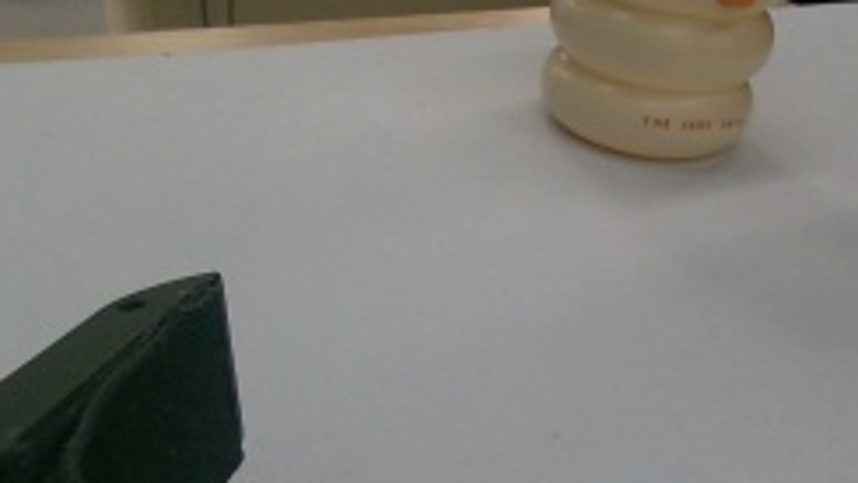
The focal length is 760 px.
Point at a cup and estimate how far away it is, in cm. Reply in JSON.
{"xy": [674, 26], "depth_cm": 31.4}
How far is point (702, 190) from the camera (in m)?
0.332
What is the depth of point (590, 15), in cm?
32.6
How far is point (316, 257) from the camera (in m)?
0.256
